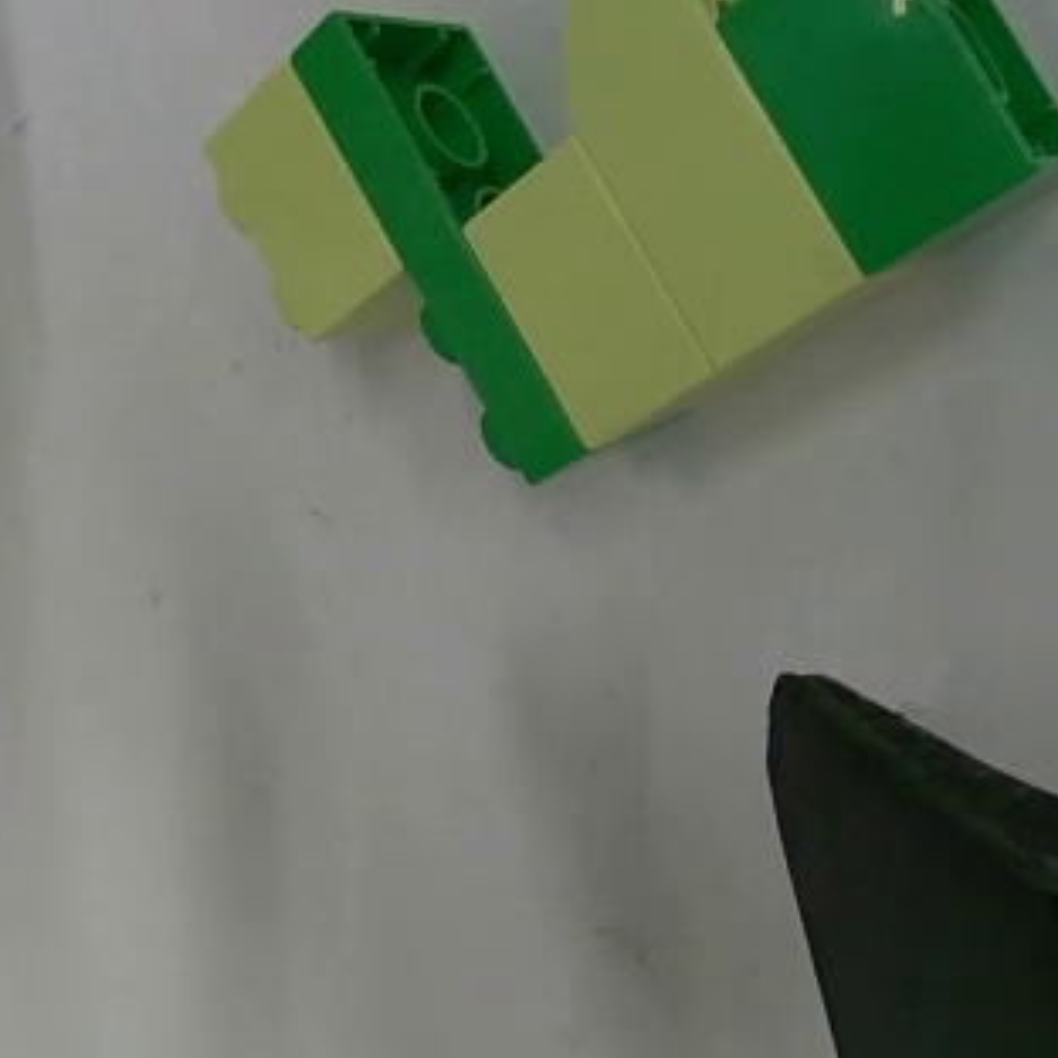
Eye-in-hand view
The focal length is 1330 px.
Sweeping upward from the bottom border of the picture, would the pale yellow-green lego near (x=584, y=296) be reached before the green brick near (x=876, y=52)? Yes
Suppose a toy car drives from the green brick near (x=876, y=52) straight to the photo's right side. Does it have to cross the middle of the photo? No
